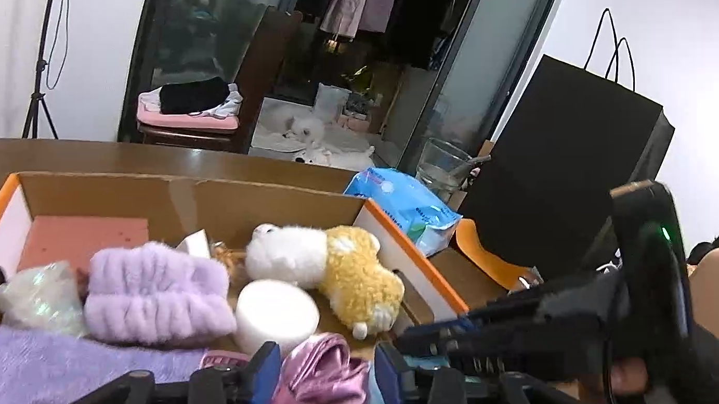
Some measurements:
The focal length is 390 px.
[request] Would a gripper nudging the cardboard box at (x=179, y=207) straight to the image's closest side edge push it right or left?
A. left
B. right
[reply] A
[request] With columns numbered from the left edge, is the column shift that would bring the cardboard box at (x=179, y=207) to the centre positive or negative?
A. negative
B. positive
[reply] B
